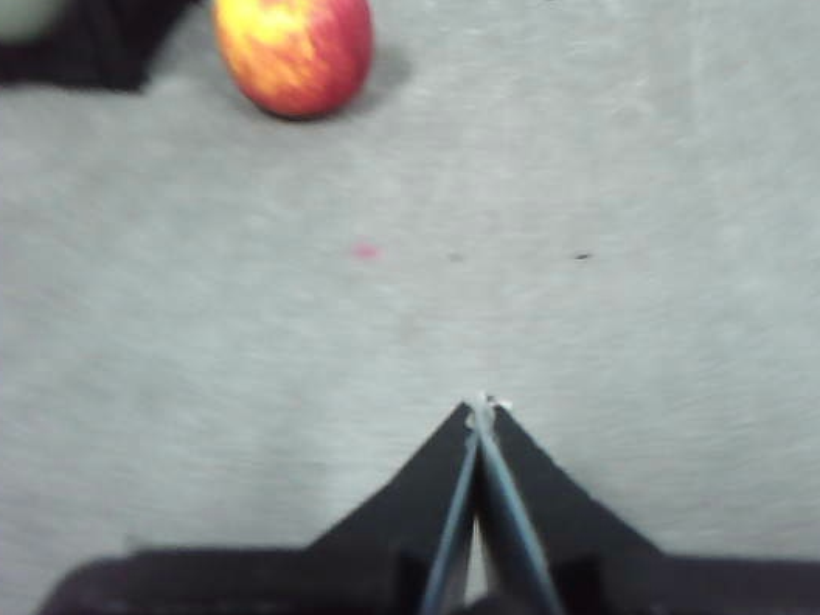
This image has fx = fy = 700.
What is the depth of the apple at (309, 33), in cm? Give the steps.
True size ≈ 7.0 cm
Endpoints: (216, 33), (371, 33)
Size in pixels = 371 - 216 = 155 px
Distance from the camera = focal length × true size / size in pixels = 700 × 7.0 / 155 = 31.6 cm
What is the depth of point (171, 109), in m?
0.36
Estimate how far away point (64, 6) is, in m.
0.34
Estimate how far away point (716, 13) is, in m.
0.44
